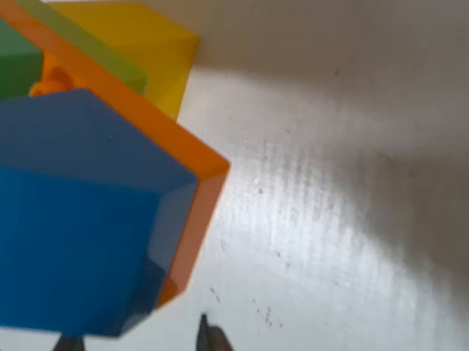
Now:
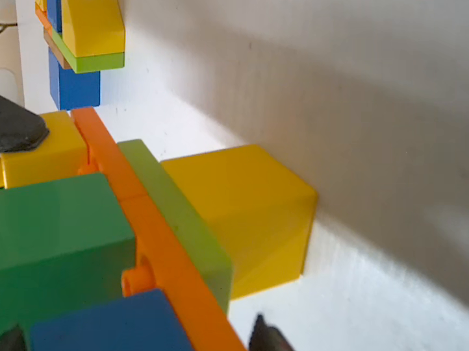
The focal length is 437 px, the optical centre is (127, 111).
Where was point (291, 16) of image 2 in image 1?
out of view
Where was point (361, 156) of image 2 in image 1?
out of view
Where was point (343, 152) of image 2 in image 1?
out of view
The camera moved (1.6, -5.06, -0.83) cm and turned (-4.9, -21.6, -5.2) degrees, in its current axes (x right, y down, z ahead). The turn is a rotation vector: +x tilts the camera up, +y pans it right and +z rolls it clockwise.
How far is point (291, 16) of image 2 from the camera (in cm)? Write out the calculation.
Same point in image 1: out of view, so can't triangulate
Depth by eye ≈ 11.7 cm
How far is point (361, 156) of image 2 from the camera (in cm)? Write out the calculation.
Same point in image 1: out of view, so can't triangulate
Depth by eye ≈ 10.5 cm
